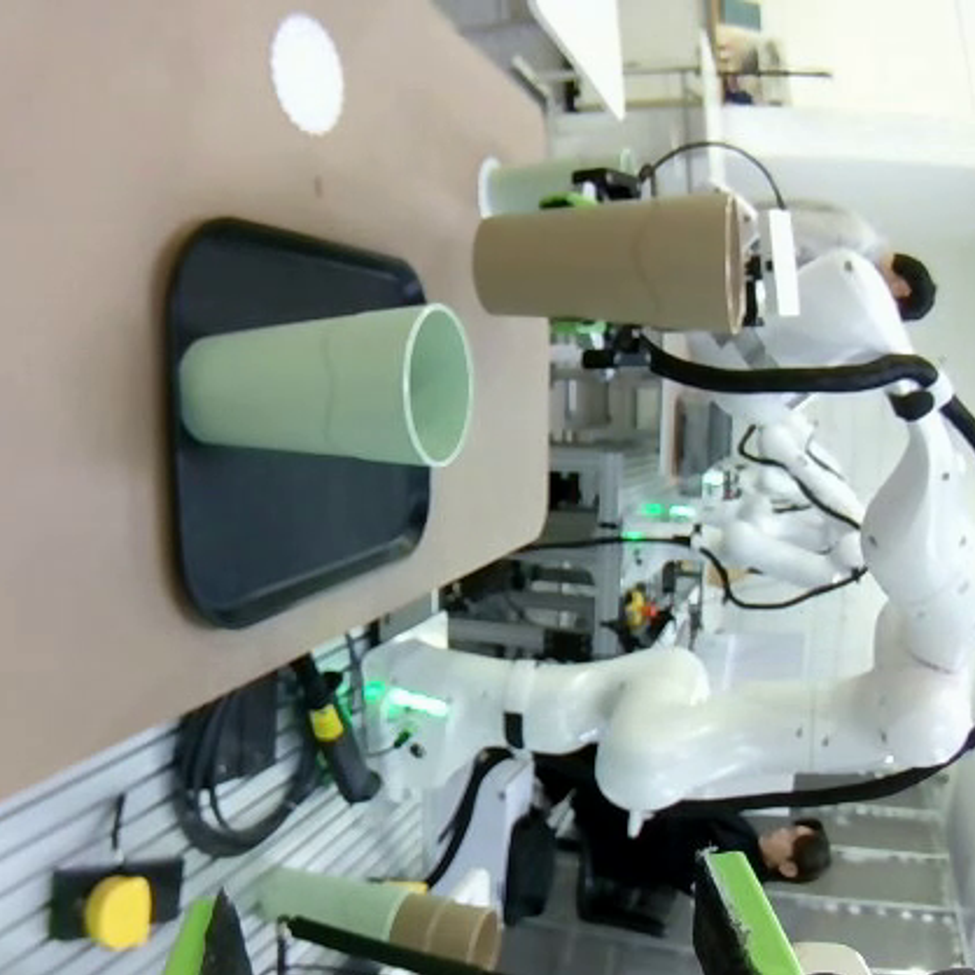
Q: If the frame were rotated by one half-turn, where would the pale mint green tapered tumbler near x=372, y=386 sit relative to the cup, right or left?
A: Right.
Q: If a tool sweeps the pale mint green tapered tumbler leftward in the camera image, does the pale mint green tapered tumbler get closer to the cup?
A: No.
